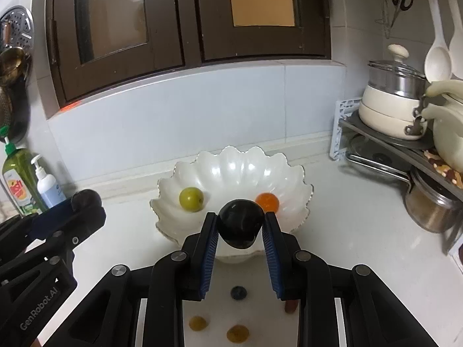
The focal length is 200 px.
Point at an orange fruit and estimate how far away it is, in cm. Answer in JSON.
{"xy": [267, 202], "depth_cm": 34.9}
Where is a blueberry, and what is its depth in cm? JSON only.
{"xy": [238, 293], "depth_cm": 23.5}
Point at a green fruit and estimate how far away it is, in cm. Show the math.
Position in the image: (191, 197)
Opposite edges: (178, 198), (204, 201)
Size in pixels = √((204 − 178)² + (201 − 198)²) = 26 px
True size ≈ 4.9 cm
Distance = focal length × true size ÷ size in pixels = 200 × 4.9 ÷ 26 = 37.7 cm
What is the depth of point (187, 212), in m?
0.378
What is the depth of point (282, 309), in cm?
21.8
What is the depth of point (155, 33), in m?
0.363
